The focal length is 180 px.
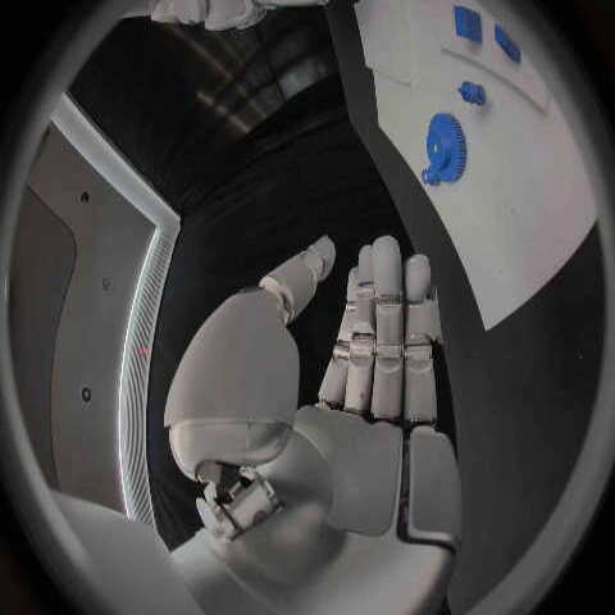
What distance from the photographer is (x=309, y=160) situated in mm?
1051

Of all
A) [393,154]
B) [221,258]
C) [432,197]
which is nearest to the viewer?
[432,197]

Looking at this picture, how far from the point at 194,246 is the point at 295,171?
963 mm

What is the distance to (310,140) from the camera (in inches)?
43.41

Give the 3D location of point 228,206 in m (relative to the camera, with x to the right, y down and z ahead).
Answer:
(-0.641, -0.645, 1.209)

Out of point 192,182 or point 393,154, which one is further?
point 192,182

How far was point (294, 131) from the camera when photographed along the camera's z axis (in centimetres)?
110.5

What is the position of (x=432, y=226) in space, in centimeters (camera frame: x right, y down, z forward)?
(19.8, -10.6, 22.7)

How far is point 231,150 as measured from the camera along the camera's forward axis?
3.660 feet

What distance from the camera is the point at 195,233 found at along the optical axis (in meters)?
1.291

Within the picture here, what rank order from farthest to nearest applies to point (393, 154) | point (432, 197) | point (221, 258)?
point (221, 258), point (393, 154), point (432, 197)

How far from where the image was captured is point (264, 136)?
3.662 ft

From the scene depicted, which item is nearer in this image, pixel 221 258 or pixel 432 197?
pixel 432 197

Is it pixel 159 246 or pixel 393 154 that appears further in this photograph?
pixel 159 246

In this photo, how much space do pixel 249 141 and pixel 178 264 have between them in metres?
1.042

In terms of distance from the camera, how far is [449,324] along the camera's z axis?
0.229 meters

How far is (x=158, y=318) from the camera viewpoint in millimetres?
1212

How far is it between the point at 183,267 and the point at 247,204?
0.715m

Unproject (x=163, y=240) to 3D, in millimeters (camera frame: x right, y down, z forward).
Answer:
(-1365, -509, 1240)

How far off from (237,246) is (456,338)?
1.166 meters

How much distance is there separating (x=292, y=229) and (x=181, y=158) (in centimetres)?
113.6

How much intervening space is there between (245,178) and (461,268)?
1.520m

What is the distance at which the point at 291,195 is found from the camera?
1019 mm
